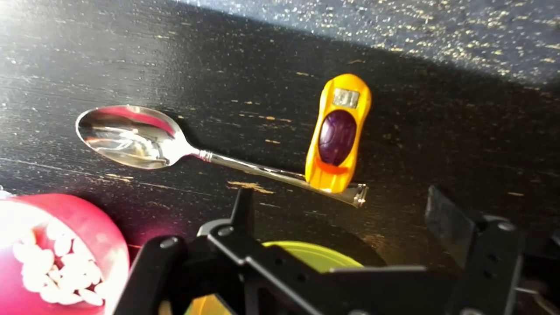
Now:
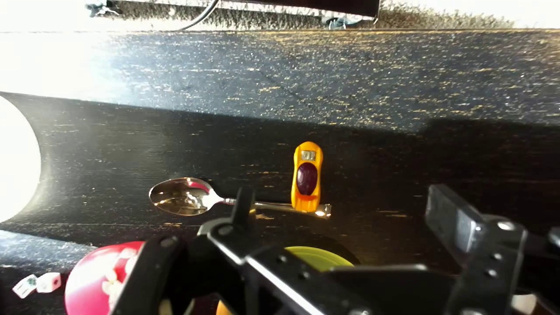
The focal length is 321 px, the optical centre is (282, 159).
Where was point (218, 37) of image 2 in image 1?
out of view
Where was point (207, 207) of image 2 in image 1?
[170, 160]
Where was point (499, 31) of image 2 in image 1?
out of view
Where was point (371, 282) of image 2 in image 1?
on the gripper
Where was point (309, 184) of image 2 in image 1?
[339, 147]
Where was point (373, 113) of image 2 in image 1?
[472, 39]
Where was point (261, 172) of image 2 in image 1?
[263, 116]
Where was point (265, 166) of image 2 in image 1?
[270, 107]
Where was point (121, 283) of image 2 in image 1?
[36, 251]
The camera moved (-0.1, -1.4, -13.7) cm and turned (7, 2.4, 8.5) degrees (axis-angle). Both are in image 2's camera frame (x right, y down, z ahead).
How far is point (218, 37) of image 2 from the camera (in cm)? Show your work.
Same point in image 1: out of view, so can't triangulate
Estimated depth: about 34.4 cm
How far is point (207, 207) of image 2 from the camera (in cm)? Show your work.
Same point in image 1: (170, 160)
Lens distortion: small
Corrected for the turn = (170, 160) rotated by (-7, -2.4, -8.5) degrees = (158, 218)
Parallax in x = 158 - 207 = -49 px
Pixels from centre = 158 - 282 = -124 px
Depth = (focal length * move right - pixels from centre * move ahead) / parallax = (321 * (-0.1) - (-124) * (-13.7)) / (-49) = (-32.1 - 1698.8) / (-49) = -1730.9 / (-49) = 35.3 cm
